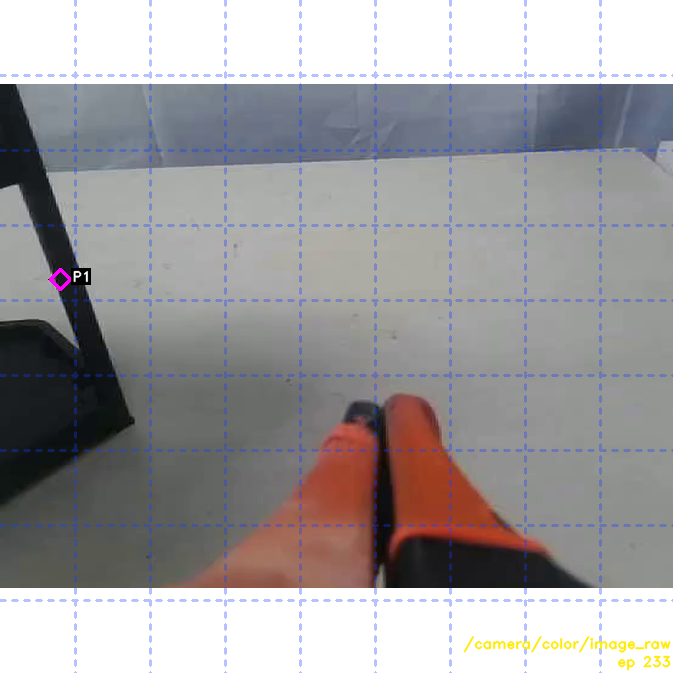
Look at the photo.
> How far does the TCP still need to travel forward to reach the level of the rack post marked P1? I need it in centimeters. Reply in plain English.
For the fingertips to be even with the rack post marked P1, the arm must advance 16.2 centimeters.
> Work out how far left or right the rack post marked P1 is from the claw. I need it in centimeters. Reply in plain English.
The side offset from the fingertips to the rack post marked P1 works out to 14.8 centimeters to the left.
